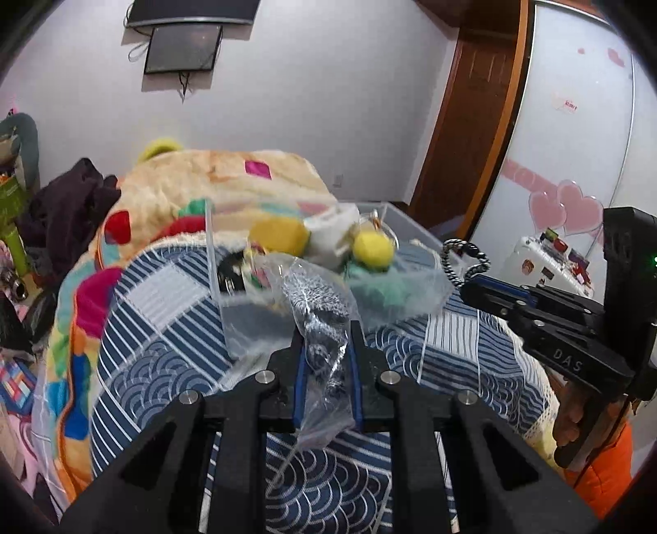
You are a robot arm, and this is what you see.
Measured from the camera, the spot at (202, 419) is 0.060 metres away.
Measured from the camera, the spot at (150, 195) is 0.516 metres away.
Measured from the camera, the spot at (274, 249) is 0.248 metres away.
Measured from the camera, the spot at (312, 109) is 1.432 metres away.
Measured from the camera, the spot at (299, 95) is 1.329 metres away.
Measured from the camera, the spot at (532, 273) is 0.647 metres away.
